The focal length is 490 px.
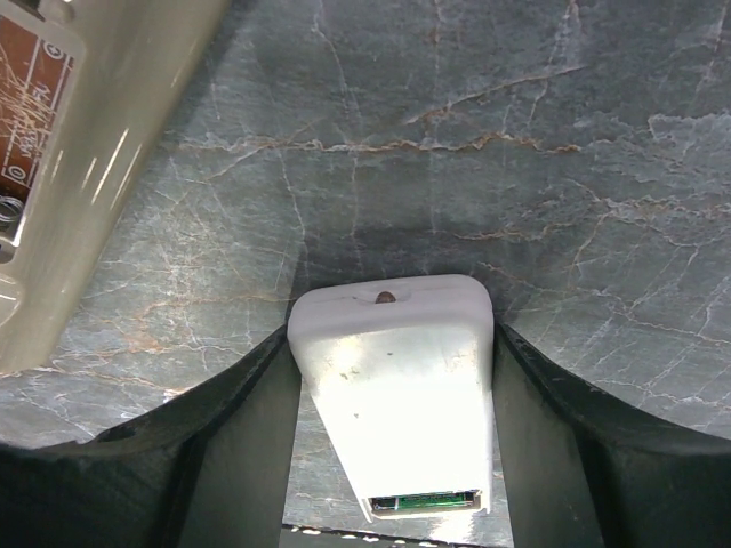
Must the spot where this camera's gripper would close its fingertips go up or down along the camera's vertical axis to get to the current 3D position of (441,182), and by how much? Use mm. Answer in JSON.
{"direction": "up", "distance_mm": 40}

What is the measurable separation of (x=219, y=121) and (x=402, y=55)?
40mm

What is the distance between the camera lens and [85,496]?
0.050 meters

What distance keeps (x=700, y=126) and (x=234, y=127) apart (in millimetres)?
99

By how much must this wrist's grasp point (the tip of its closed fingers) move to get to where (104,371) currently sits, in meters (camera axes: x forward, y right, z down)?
(0.020, -0.095, 0.013)

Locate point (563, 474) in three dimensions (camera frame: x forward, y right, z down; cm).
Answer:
(7.7, 3.2, 3.2)

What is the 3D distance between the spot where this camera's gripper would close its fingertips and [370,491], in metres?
0.073

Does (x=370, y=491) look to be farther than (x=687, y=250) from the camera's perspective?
Yes

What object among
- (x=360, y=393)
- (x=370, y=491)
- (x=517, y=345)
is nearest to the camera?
(x=517, y=345)

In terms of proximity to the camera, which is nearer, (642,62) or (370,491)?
(642,62)

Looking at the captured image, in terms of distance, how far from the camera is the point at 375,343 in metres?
0.129

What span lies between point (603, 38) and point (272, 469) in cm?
11.0

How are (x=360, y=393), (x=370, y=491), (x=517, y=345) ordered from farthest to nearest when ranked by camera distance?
(x=370, y=491), (x=360, y=393), (x=517, y=345)

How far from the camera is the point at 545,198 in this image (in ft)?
0.373

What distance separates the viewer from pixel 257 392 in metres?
0.099

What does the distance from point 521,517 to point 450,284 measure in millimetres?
56

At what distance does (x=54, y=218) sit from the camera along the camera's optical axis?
0.099 metres

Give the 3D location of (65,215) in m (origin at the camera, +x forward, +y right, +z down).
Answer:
(0.099, -0.058, -0.011)

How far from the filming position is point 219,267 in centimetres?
13.4

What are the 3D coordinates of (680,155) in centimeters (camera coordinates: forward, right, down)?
(10.4, 7.0, -2.6)

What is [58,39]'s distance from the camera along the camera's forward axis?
0.245 ft

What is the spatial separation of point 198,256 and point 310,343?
37 millimetres

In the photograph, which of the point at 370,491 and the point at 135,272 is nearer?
the point at 135,272

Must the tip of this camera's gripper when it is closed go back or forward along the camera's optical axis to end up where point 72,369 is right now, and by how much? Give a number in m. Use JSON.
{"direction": "forward", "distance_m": 0.019}

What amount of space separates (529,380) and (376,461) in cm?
8.9

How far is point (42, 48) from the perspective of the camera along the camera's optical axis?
86mm

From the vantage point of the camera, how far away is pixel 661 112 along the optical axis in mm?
98
